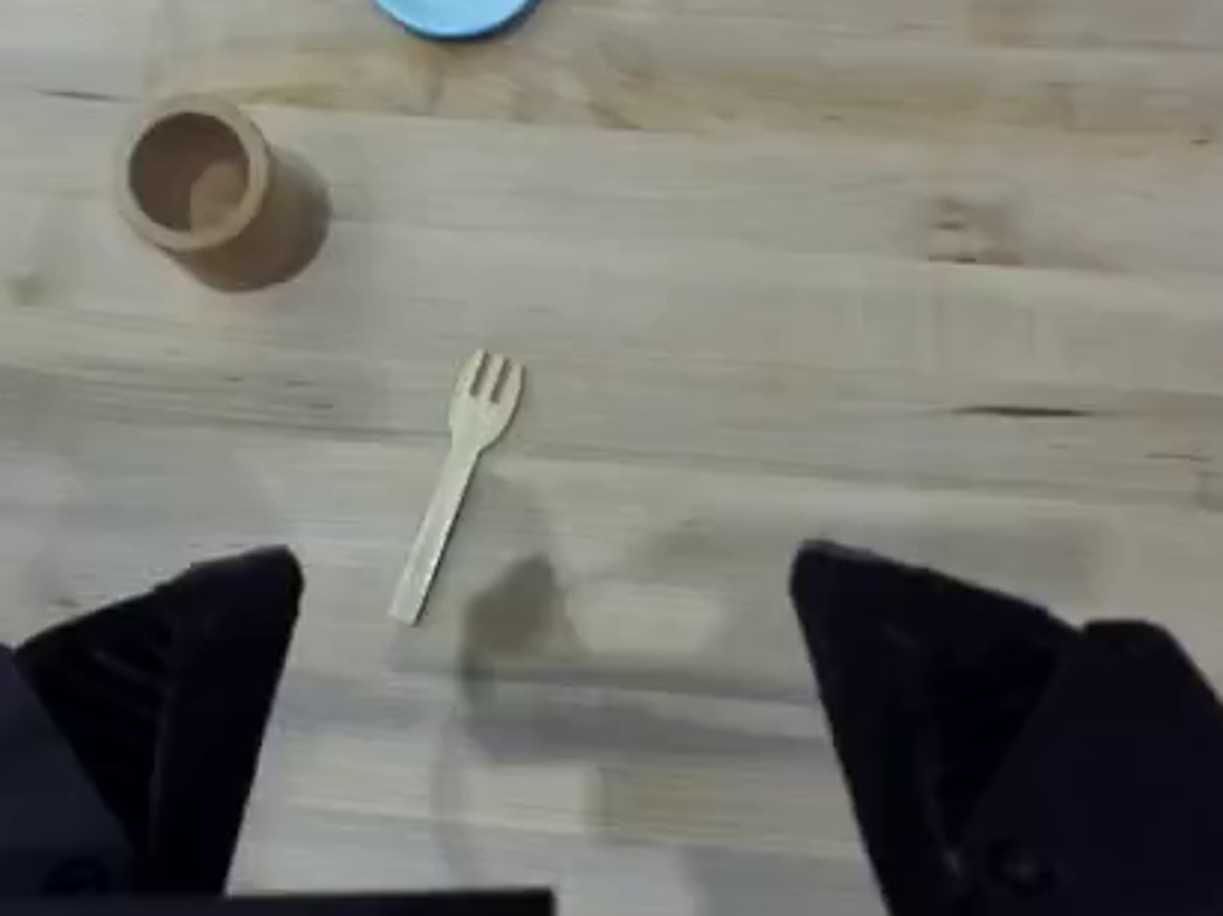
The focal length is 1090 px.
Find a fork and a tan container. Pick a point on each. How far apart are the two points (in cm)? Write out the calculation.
Fork: at (486, 394), depth: about 43.3 cm
Tan container: at (221, 197), depth: about 42.6 cm
Offset in the image plane: about 12.9 cm
Depth offset = 43.3 - 42.6 = 0.7 cm
Total distance = sqrt(offset in the image plane^2 + depth offset^2) = sqrt(12.9^2 + 0.7^2) = 12.9 cm
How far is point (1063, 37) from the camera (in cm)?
43.8
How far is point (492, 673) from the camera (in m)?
0.428
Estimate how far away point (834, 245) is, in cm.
43.5
